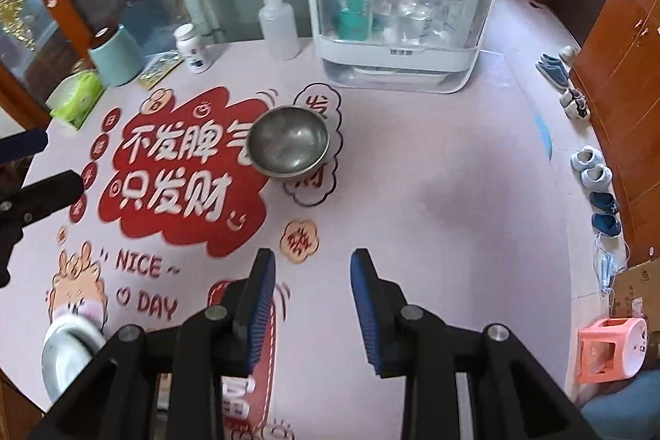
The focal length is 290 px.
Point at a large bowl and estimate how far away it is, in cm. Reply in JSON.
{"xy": [288, 143], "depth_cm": 39.7}
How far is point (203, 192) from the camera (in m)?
0.417
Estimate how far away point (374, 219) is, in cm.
37.5
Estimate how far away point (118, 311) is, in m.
0.343
